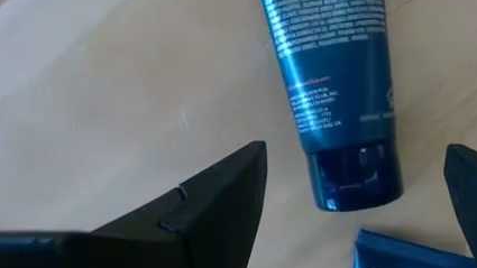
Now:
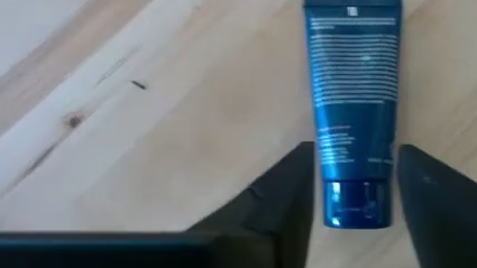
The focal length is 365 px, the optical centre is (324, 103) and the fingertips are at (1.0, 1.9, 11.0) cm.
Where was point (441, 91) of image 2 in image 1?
[476, 17]
